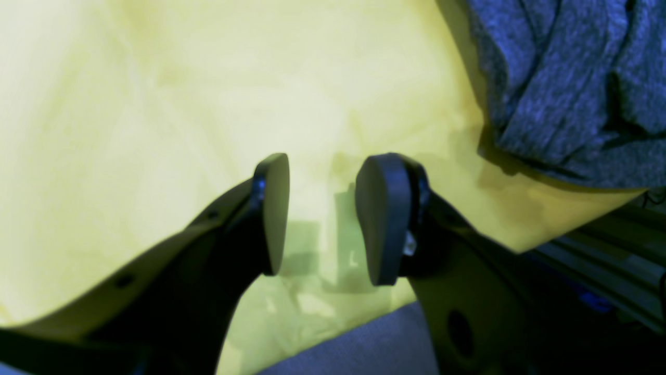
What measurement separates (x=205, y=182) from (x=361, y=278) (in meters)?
0.11

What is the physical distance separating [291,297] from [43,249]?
0.16m

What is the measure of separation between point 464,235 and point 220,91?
14.1cm

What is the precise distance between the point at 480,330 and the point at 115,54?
20.1cm

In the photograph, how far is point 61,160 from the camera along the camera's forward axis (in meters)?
0.16

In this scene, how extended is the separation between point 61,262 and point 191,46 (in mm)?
157

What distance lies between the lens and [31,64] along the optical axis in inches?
5.83

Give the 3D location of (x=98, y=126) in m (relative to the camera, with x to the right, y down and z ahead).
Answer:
(-0.134, -0.036, 0.156)

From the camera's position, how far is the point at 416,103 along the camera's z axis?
0.15 metres

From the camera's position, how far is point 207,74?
0.15m

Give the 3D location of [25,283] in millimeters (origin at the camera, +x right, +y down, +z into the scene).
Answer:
(-202, 60, 178)

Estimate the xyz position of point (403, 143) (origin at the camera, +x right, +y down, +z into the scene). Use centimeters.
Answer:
(3.7, -2.6, 15.9)

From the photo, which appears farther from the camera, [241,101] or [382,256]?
[241,101]

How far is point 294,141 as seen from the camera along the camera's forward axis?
15.9 centimetres

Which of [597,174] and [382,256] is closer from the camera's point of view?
[382,256]

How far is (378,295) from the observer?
179mm

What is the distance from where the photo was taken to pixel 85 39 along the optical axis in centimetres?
14.6

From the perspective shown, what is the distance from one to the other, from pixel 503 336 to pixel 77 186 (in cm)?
21.7

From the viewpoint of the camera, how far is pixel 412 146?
16.0 centimetres

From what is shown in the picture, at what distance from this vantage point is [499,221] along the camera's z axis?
170 millimetres
